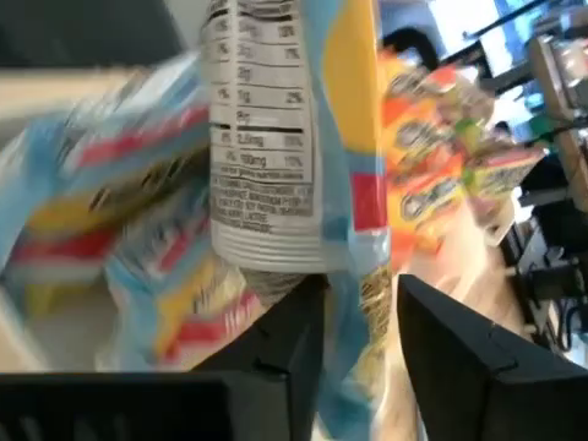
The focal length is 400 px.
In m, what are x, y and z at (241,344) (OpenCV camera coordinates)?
(-0.009, 0.021, 0.067)

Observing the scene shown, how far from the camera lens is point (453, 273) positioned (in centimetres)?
37.0

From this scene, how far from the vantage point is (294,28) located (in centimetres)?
8.8

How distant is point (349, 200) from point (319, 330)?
3.0cm

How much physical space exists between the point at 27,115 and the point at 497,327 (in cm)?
13.6

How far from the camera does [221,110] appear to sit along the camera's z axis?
9.5cm

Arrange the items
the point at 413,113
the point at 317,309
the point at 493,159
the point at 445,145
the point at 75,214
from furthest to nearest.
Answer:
the point at 493,159
the point at 445,145
the point at 413,113
the point at 75,214
the point at 317,309

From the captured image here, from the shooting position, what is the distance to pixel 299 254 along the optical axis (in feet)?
0.317

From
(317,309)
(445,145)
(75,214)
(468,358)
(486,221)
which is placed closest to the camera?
(468,358)

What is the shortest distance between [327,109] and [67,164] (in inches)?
3.01

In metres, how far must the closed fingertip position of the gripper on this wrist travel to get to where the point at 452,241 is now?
0.315

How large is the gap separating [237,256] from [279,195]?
0.063 feet

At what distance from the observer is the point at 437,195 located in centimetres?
31.5

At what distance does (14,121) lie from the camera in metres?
0.120

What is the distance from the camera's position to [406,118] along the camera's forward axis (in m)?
0.287

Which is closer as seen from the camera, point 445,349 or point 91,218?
point 445,349

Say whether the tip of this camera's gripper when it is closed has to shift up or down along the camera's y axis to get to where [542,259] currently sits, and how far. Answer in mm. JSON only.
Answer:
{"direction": "down", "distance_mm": 54}

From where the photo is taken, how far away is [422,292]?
0.296ft

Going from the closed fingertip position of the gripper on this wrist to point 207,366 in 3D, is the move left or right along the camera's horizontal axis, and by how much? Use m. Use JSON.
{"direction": "left", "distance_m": 0.031}

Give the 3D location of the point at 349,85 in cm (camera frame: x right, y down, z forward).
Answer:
(1.3, -3.0, 8.9)

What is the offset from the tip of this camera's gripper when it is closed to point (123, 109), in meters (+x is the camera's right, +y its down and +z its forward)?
(-0.072, -0.055, 0.020)

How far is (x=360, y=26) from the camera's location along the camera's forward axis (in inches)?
3.40

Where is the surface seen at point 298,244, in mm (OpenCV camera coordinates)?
(1, 6, 96)

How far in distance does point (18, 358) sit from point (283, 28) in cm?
18.1

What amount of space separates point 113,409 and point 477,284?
0.592 metres

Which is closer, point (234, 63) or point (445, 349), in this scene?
point (445, 349)
